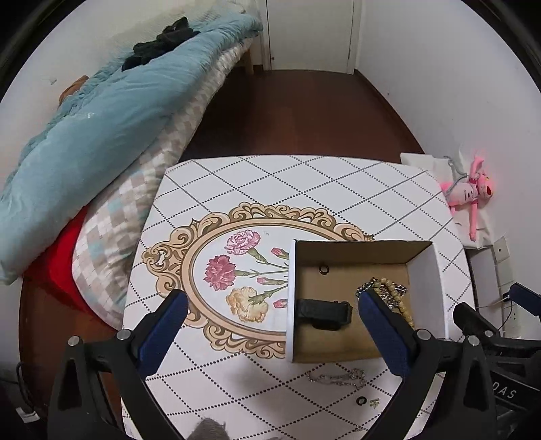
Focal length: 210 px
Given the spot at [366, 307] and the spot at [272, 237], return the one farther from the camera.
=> Seen from the camera, of the spot at [366, 307] and the spot at [272, 237] the further one is the spot at [272, 237].
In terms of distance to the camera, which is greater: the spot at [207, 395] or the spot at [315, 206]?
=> Ranking the spot at [207, 395] and the spot at [315, 206] by depth, the farther comes out as the spot at [315, 206].
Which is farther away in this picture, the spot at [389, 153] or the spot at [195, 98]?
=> Of the spot at [389, 153] and the spot at [195, 98], the more distant from the viewpoint is the spot at [389, 153].
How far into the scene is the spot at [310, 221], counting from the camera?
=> The depth at the spot at [310, 221] is 29.6 cm.
